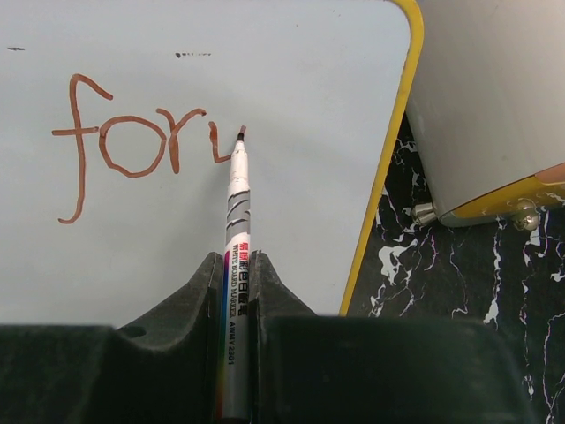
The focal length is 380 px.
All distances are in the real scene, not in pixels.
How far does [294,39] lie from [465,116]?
183 millimetres

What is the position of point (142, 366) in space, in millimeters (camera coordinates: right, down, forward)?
(-17, 18, 44)

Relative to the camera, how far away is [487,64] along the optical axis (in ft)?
0.893

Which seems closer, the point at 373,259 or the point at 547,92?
the point at 547,92

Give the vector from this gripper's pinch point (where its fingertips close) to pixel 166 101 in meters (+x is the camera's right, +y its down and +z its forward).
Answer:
(-0.034, -0.069, 0.020)

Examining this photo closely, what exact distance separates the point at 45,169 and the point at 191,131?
0.237 ft

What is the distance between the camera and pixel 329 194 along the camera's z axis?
0.714 ft

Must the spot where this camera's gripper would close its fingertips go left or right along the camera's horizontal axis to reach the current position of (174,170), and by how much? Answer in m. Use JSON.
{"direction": "left", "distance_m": 0.037}

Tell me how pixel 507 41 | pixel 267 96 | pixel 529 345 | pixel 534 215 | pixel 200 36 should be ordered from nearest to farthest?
pixel 200 36, pixel 267 96, pixel 507 41, pixel 534 215, pixel 529 345

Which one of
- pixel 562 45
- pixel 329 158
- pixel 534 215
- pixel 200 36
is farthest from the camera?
pixel 534 215

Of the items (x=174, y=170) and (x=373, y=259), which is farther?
(x=373, y=259)

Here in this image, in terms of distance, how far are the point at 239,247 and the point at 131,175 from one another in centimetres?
8.0

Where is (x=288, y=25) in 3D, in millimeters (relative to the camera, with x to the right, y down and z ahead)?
(2, -78, 161)

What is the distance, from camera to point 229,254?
5.49 inches

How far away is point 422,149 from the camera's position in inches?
14.36

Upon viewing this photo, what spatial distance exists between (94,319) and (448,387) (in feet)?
0.831

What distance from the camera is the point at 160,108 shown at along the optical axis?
17.0 centimetres

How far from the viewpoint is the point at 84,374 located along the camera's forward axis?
0.031 metres

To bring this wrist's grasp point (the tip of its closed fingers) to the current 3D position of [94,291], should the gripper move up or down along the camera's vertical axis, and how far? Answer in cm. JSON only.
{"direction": "down", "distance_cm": 3.0}

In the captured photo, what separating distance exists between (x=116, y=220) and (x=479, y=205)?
25.8 cm

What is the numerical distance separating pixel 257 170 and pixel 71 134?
0.089m

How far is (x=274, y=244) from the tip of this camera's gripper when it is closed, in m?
0.084

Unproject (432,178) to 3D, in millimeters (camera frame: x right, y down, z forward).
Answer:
(134, -30, 354)

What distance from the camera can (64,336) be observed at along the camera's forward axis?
3.2 centimetres

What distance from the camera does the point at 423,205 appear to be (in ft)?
1.330

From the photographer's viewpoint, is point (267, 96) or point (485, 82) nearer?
point (267, 96)

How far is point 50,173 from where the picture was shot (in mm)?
177
